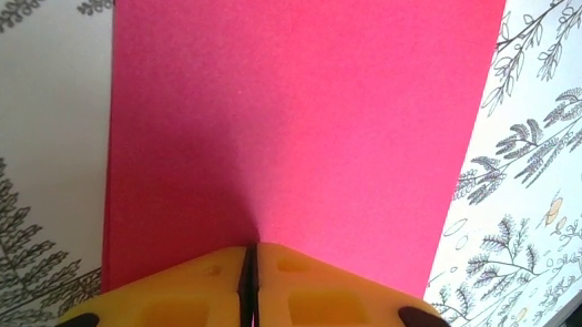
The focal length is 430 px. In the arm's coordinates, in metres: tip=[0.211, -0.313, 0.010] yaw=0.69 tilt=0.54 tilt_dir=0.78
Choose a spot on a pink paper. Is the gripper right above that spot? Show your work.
Pink paper: pixel (302, 60)
Going straight down, the gripper lands at: (247, 262)
Error right in the image ≈ 0.011 m
Error up in the image ≈ 0.044 m
Image right, in the arm's axes = (cos(yaw), sin(yaw)) = (cos(0.69), sin(0.69)) = (0.771, 0.637)
Image up, in the arm's axes = (-sin(yaw), cos(yaw)) = (-0.637, 0.771)
Move = error right × image right + error up × image up = 0.011 × (0.771, 0.637) + 0.044 × (-0.637, 0.771) = (-0.020, 0.041) m
Target = tip + move = (0.211, -0.313) + (-0.020, 0.041) = (0.191, -0.272) m
Distance to move = √((-0.020)² + 0.041²) = 0.046 m
Lined up (within 0.02 m)? 0.046 ≥ 0.02, so no
